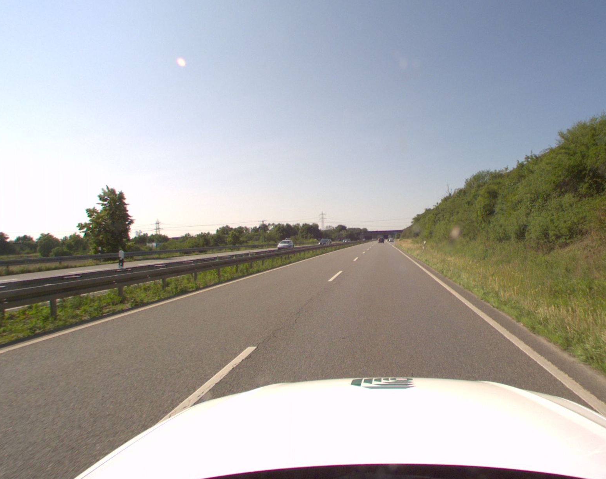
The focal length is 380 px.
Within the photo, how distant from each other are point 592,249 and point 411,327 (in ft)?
29.3

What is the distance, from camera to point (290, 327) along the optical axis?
668 centimetres

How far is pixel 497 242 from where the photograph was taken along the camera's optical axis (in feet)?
66.4

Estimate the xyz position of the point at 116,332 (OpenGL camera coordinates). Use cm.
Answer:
(-302, -154, -713)

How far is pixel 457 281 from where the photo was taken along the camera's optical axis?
1144cm

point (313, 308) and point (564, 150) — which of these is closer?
point (313, 308)

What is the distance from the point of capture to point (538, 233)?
1448 centimetres

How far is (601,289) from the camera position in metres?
7.69

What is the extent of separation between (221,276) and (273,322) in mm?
10645

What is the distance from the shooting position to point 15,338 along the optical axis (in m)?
7.28

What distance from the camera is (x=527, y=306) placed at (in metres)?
6.28

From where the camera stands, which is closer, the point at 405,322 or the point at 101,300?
the point at 405,322

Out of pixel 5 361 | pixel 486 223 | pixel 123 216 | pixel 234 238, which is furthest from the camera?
pixel 234 238

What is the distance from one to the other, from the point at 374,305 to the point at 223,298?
4190mm

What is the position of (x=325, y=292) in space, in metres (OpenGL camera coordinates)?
(0.70, -1.45, -10.50)

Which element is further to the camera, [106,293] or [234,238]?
[234,238]

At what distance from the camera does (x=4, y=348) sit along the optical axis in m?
6.46

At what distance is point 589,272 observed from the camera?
930 cm

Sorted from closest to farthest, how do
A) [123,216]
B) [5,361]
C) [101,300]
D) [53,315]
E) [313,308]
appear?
[5,361], [313,308], [53,315], [101,300], [123,216]

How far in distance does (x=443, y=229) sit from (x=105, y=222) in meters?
32.2

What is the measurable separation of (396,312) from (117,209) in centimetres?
3693

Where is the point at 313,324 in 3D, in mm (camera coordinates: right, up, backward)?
(233, -1464, -6730)

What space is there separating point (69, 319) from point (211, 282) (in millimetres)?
6773
